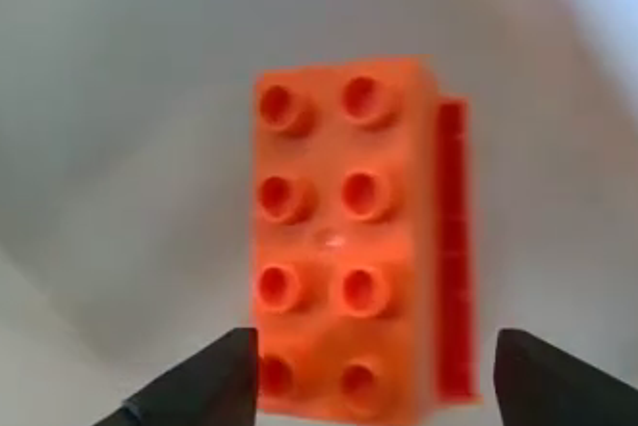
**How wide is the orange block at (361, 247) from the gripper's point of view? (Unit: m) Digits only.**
0.042

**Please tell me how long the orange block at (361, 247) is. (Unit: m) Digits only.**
0.062

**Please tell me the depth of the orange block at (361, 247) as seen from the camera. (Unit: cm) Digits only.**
10.8

